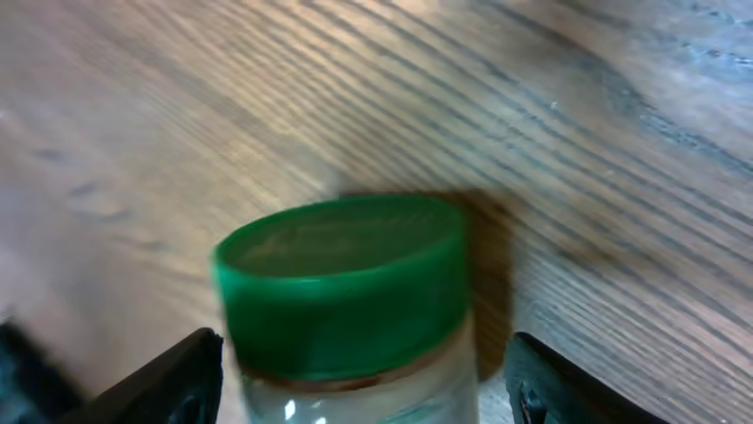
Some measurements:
Tell me the sideways distance I'd have to cover to line up with the green lid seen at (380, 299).
=> Right: 0.2 cm.
Give the vertical distance between the gripper's pointing direction and the green lid in the hand-mounted camera view.
=> Up: 1.3 cm.
